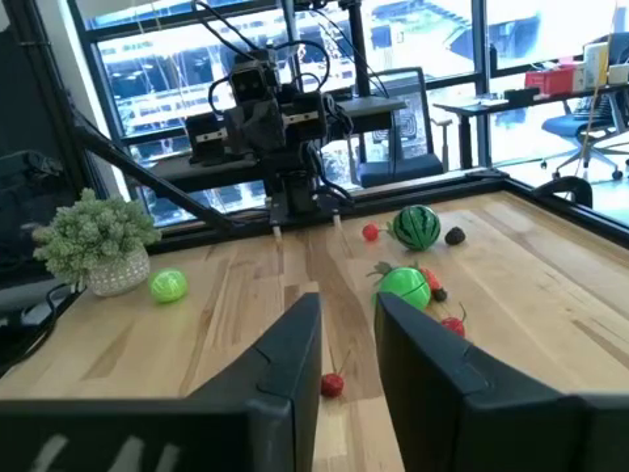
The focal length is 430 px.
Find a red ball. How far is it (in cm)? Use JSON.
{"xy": [333, 380], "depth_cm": 35.1}
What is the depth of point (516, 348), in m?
0.349
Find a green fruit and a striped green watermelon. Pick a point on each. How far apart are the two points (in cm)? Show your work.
Green fruit: at (169, 286), depth: about 55.7 cm
Striped green watermelon: at (414, 228), depth: about 57.1 cm
Gap in the image plane: about 33.4 cm
Depth gap = 57.1 - 55.7 = 1.4 cm
Straight-line distance = sqrt(gap in the image plane^2 + depth gap^2) = sqrt(33.4^2 + 1.4^2) = 33.4 cm
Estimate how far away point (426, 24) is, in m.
3.556
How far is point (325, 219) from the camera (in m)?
0.752
